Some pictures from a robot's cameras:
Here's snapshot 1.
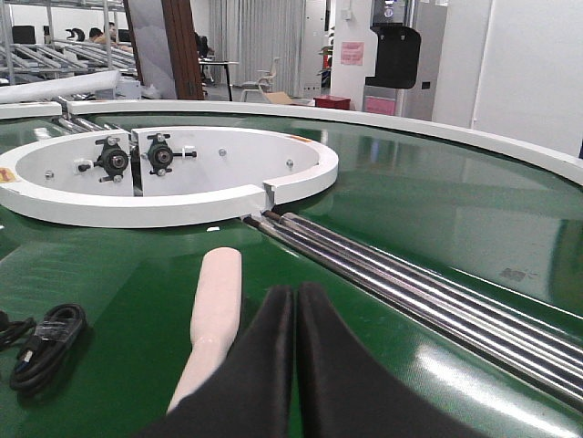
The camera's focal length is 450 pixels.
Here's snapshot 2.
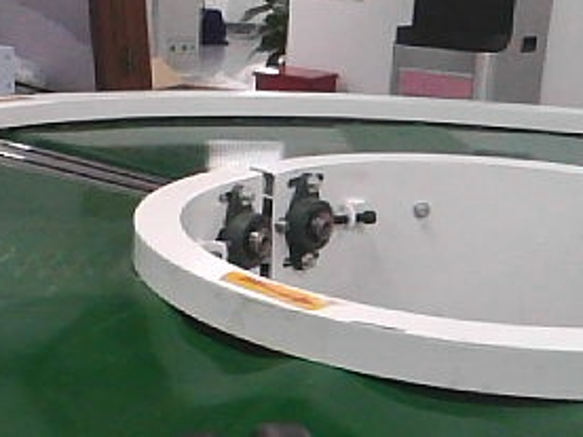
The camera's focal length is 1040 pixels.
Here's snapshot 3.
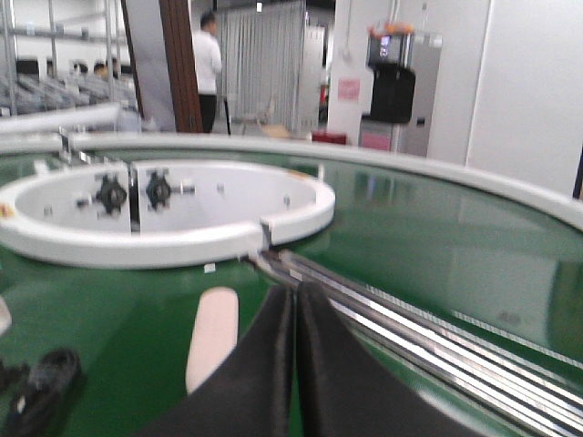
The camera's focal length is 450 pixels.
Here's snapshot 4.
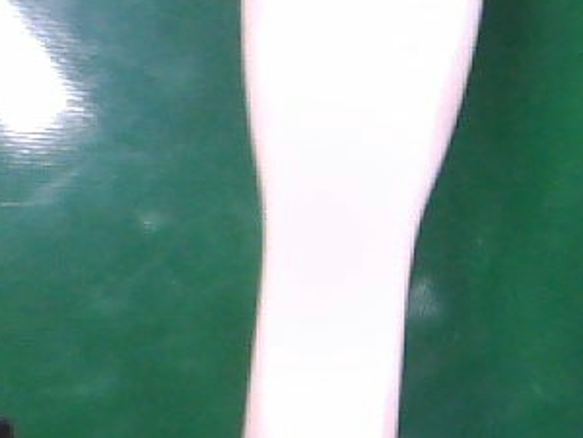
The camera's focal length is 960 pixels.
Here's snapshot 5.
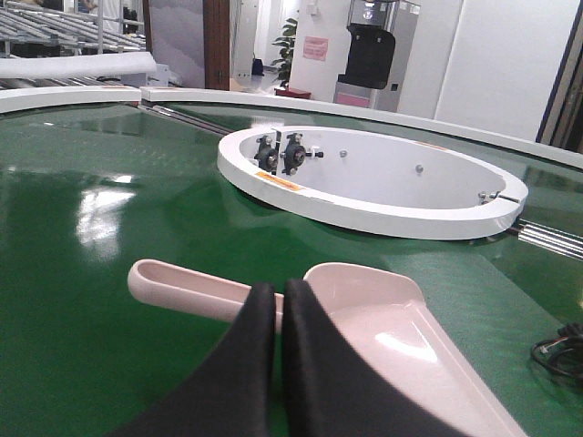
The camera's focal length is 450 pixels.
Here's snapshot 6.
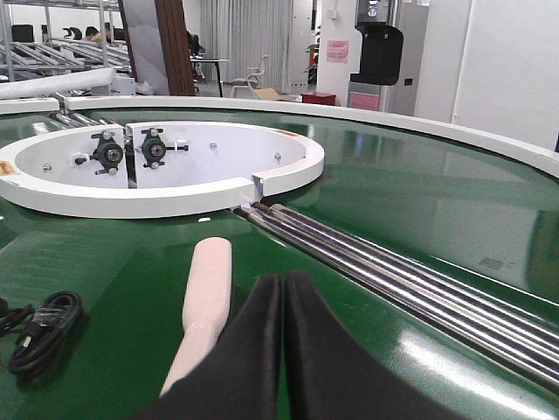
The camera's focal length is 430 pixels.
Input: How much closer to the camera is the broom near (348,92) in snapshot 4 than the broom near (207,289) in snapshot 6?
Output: 21.4 centimetres.
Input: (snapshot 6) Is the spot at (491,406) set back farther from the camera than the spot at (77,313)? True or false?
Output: False.
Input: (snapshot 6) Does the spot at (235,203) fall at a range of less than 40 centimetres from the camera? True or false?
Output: False.
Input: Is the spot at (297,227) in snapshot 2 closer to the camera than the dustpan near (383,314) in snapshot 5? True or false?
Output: False.
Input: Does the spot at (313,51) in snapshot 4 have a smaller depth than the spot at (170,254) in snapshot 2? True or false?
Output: True.
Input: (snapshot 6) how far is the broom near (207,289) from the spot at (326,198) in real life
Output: 43.9 centimetres.
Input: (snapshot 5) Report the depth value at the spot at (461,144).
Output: 146.5 centimetres.
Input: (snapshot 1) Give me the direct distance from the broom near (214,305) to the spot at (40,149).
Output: 71.2 centimetres.
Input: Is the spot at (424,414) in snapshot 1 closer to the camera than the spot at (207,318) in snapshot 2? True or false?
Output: True.
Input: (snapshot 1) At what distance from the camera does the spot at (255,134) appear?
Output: 115.2 centimetres.
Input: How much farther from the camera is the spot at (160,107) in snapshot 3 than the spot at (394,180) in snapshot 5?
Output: 105.1 centimetres.
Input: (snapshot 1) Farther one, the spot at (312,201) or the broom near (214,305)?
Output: The spot at (312,201).
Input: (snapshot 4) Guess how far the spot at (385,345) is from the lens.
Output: 14.8 centimetres.
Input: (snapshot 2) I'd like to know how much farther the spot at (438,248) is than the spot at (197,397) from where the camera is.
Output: 58.7 centimetres.
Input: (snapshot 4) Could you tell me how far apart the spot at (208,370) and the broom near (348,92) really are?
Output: 9.0 centimetres.
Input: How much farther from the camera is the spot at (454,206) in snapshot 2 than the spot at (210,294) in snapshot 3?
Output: 75.3 centimetres.
